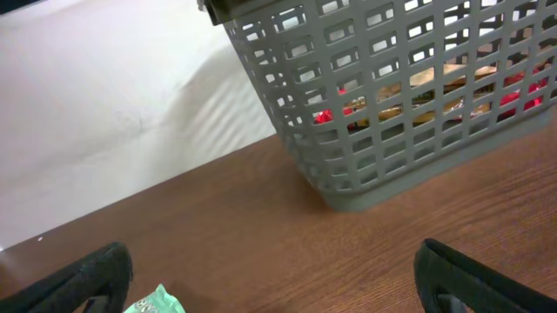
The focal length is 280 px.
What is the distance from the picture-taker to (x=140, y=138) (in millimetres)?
571

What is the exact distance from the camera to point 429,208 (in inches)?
12.40

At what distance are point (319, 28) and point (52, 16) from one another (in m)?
0.50

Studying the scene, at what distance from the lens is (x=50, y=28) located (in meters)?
0.47

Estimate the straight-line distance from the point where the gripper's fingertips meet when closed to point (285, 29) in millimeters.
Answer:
184

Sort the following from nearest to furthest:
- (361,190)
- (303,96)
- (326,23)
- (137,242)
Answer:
1. (326,23)
2. (303,96)
3. (361,190)
4. (137,242)

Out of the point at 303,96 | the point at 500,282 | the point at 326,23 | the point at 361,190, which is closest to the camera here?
the point at 500,282

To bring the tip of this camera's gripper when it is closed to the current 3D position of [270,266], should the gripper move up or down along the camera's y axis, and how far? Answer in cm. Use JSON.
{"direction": "down", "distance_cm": 9.1}

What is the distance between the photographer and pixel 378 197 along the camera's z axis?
1.118 ft

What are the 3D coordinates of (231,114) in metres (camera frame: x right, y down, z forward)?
(-0.100, -0.090, 0.592)

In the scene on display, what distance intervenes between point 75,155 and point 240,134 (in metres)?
0.33

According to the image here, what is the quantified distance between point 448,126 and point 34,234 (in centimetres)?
79.6

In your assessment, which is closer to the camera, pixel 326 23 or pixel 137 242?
pixel 326 23

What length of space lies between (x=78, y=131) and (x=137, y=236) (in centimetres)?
24.6

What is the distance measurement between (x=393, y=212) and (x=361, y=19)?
0.701 feet

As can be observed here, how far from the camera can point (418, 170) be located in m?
0.34

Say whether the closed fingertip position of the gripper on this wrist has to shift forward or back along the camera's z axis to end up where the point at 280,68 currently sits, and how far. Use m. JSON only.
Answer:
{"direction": "forward", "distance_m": 0.146}

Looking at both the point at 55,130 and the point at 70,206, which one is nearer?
the point at 55,130

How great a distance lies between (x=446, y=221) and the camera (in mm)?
293

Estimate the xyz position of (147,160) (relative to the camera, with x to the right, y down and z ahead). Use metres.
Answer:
(-0.277, 0.007, 0.591)

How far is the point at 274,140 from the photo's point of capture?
0.60 m

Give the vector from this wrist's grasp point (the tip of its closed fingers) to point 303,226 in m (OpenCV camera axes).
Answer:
(0.031, 0.054, 0.264)

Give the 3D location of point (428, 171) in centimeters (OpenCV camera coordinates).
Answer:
(18.1, 1.8, 34.2)

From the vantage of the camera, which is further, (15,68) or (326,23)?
(15,68)

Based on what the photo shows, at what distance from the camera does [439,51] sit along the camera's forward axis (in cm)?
25.6

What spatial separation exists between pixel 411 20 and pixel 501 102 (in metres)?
0.18

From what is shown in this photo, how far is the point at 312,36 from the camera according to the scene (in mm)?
221
